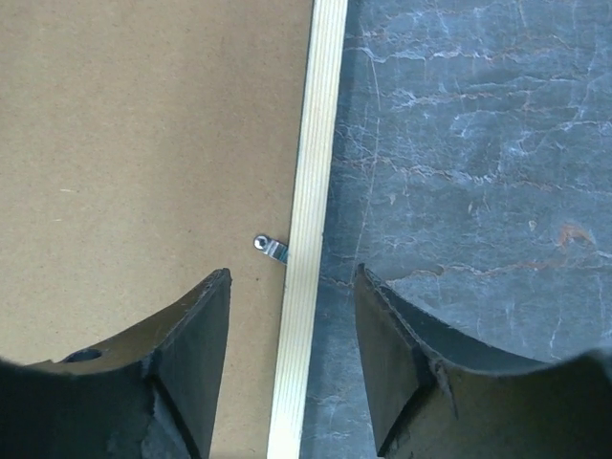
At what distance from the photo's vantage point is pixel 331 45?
19.8 centimetres

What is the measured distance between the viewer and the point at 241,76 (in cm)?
20.1

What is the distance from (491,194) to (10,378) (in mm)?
211

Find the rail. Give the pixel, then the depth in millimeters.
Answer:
(315, 163), 198 millimeters

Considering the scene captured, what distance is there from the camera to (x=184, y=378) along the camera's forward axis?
3.40 inches

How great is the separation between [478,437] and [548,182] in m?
0.189

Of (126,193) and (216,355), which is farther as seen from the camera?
(126,193)

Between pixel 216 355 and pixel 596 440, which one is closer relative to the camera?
pixel 596 440

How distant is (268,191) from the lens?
0.202 metres

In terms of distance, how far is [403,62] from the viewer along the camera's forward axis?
0.671 ft

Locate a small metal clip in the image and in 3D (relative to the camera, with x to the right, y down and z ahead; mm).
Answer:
[271, 247], at (-17, 9, 201)

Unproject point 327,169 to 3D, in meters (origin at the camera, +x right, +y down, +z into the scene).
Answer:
(0.010, -0.029, 0.199)

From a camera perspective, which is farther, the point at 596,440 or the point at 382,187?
the point at 382,187

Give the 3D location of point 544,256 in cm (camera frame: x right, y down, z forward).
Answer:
(12.0, 1.4, 21.0)

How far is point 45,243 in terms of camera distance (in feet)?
0.648

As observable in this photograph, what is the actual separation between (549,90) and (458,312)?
0.393ft

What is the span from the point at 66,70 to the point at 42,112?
24mm

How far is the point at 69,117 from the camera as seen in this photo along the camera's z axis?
19.8 cm

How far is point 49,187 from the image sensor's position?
0.198m
